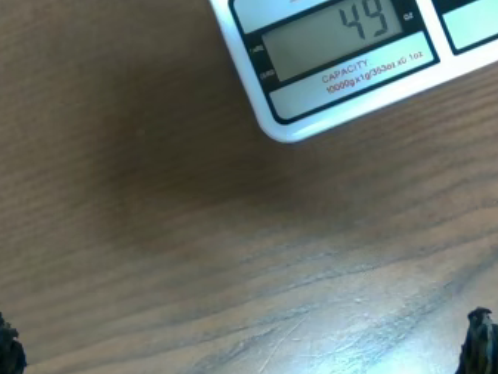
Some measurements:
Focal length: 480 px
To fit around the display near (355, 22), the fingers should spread 20 mm.
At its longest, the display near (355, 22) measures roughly 51 mm.
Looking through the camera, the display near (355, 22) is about 184 mm away.
